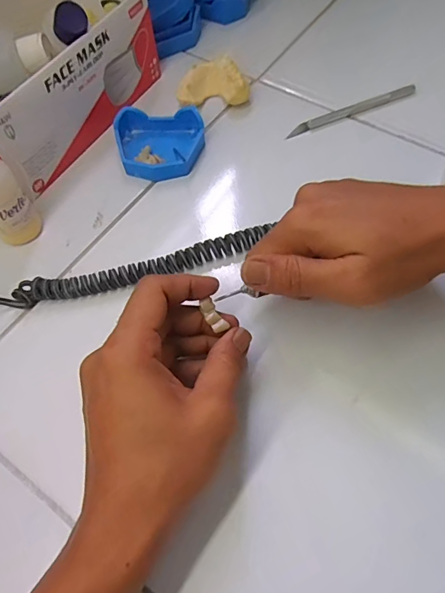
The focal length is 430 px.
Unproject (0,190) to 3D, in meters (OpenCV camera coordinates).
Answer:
(-0.163, -0.078, 0.317)

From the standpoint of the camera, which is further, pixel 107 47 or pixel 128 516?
pixel 107 47

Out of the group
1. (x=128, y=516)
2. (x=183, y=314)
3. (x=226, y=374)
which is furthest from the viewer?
(x=183, y=314)

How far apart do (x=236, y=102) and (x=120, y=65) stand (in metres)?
0.112

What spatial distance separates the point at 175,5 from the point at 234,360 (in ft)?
1.265

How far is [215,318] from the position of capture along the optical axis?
0.279 metres

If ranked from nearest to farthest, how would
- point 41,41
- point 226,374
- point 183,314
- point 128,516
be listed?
point 128,516
point 226,374
point 183,314
point 41,41

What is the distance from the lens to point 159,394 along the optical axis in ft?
0.728

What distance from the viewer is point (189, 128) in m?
0.402

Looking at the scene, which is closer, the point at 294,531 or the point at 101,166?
the point at 294,531

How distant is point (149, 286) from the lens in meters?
0.248

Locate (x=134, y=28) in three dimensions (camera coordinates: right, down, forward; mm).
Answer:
(-79, -243, 392)

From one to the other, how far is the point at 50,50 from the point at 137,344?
27.6 cm

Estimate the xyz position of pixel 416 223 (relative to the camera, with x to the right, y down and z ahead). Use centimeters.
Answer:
(10.9, -4.1, 24.4)

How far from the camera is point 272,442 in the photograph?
27.4cm

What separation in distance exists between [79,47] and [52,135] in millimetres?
73

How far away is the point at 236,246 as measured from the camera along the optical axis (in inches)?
13.44

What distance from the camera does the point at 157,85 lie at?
0.446 meters

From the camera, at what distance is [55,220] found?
37.0 centimetres

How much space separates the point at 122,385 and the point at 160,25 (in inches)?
15.44

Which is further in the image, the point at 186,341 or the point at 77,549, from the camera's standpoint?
the point at 186,341

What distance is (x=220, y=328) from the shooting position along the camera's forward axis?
278 mm

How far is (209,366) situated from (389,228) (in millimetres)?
130
